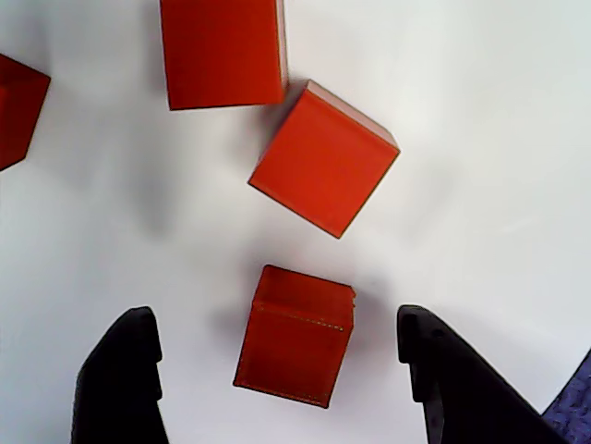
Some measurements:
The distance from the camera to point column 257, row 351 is 10 cm.
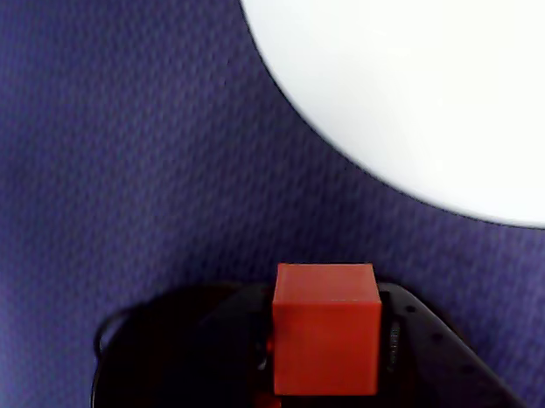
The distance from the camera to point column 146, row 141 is 23 cm.
